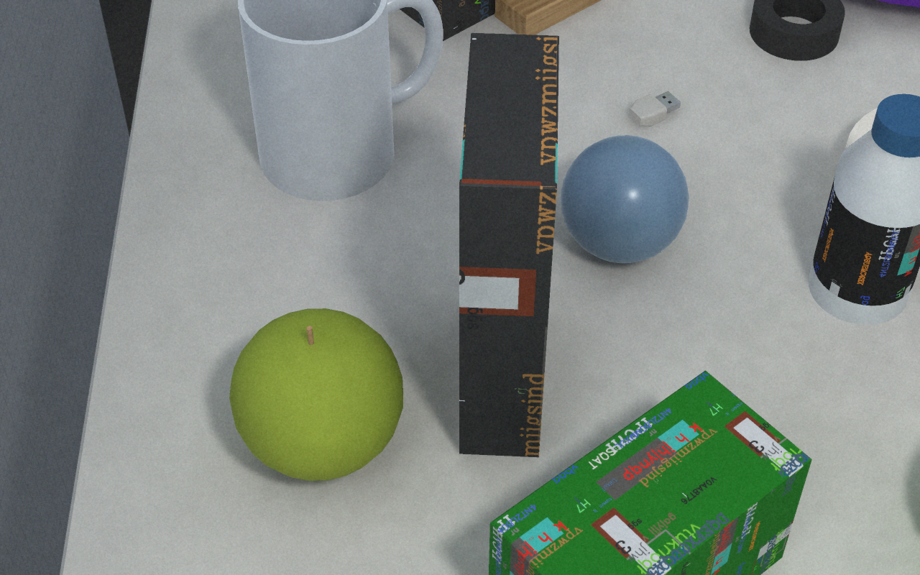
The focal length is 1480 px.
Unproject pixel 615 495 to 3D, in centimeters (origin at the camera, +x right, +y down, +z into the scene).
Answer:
(6.3, 8.4, 59.5)

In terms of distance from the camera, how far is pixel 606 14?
3.051ft

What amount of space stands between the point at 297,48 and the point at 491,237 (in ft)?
0.661

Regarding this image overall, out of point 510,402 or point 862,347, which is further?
point 862,347

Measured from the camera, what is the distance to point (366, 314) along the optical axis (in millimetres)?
762

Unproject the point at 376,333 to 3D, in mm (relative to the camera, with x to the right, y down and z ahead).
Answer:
(-38, 21, 675)

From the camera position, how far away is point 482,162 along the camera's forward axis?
22.76 inches

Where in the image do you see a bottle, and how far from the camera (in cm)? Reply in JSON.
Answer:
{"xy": [872, 221], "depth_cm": 70.5}

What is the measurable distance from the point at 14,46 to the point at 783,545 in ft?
2.119

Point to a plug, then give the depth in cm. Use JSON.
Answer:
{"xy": [653, 108], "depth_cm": 85.4}

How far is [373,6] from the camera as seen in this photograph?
790mm

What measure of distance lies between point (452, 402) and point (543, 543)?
0.155 metres

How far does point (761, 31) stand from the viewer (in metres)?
0.900

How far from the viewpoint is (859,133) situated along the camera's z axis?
81.9cm

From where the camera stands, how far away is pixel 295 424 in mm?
643

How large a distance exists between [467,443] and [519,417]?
0.106 feet

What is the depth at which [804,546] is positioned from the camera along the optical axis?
0.669 meters

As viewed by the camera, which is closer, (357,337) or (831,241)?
(357,337)

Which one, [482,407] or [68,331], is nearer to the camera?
[482,407]
